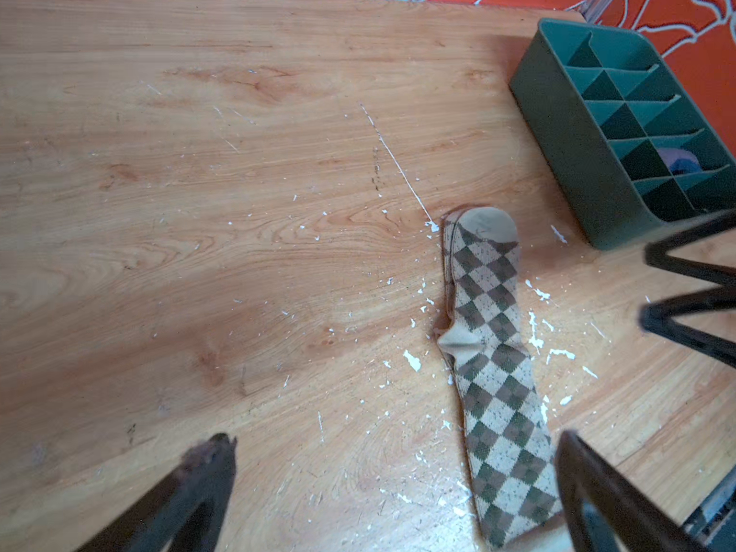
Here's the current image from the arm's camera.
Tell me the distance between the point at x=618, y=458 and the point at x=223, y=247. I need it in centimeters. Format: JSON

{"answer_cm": 42.3}

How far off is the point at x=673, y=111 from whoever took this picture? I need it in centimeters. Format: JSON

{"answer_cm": 44.6}

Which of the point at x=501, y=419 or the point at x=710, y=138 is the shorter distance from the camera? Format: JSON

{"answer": "point at x=501, y=419"}

